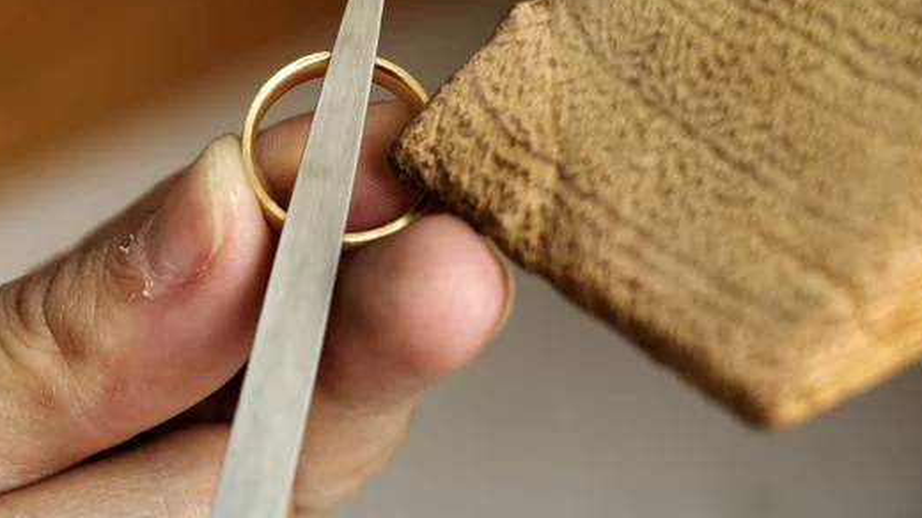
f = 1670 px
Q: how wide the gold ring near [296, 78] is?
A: 0.8 inches
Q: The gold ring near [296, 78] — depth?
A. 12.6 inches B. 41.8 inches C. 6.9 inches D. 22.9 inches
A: C. 6.9 inches
